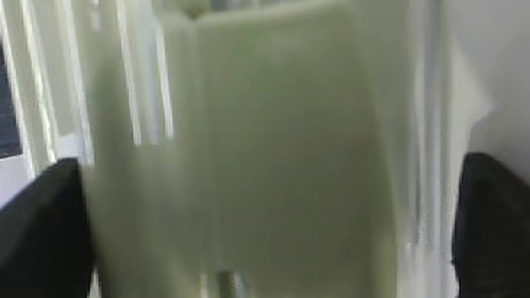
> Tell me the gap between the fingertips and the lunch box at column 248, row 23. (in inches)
1.9
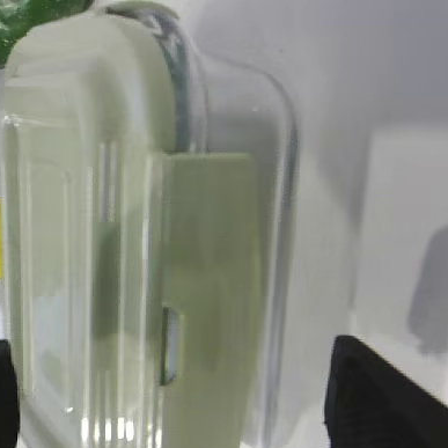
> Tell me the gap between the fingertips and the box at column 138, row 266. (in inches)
1.0
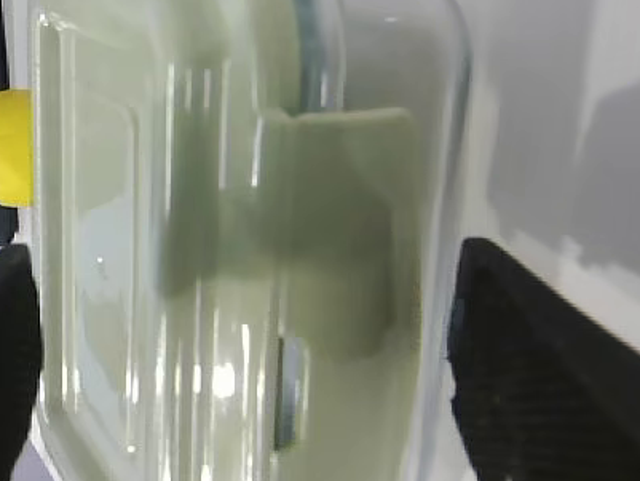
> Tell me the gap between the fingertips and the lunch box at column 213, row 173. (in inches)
0.8
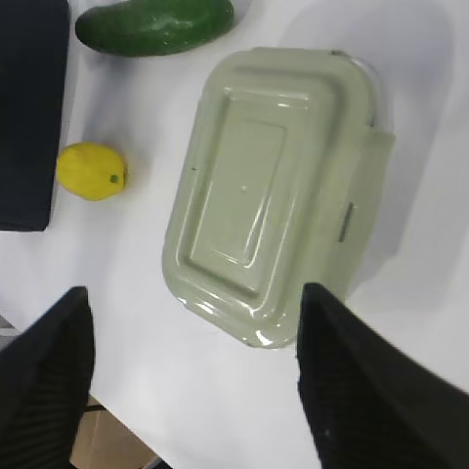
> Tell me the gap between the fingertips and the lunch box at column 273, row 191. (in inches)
5.1
